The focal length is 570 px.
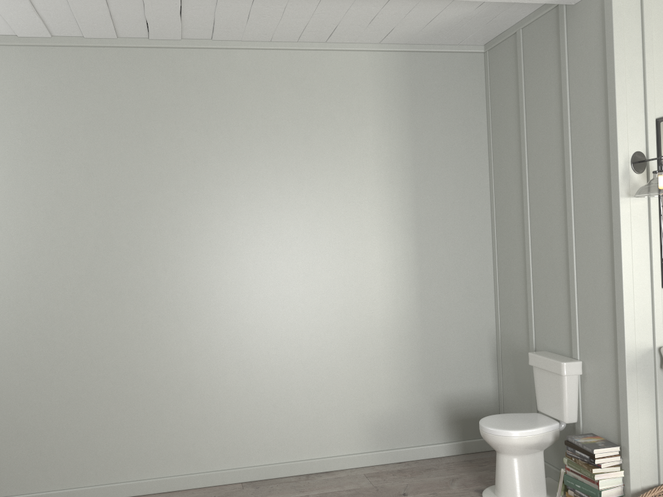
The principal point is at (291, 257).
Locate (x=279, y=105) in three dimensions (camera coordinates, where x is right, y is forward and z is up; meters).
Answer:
(-0.08, 3.65, 0.97)

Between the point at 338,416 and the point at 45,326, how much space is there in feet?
6.26

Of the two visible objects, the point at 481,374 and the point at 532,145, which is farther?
the point at 481,374

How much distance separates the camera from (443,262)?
3.87 metres

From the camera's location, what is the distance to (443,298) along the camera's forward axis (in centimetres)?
388

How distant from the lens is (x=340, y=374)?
12.3 ft

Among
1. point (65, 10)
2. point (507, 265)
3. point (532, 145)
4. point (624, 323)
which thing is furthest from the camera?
point (507, 265)

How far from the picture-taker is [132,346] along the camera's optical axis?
349 centimetres

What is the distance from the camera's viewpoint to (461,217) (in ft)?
12.8

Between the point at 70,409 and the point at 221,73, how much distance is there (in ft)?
7.38

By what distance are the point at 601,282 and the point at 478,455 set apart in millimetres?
1571

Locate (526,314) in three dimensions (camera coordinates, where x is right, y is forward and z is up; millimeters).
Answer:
(1479, 3599, -361)

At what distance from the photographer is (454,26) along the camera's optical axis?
3.52 metres

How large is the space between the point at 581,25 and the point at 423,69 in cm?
105

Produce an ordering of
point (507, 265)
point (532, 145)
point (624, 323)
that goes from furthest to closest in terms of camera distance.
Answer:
point (507, 265) → point (532, 145) → point (624, 323)

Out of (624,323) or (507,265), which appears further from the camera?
(507,265)

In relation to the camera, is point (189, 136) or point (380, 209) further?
point (380, 209)

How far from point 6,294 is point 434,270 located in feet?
8.80

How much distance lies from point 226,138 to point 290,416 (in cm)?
182

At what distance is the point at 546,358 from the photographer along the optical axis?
3213 mm

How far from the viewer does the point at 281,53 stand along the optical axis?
12.0ft

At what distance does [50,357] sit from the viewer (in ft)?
11.2

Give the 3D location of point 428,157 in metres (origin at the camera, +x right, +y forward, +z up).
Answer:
(0.92, 3.84, 0.67)
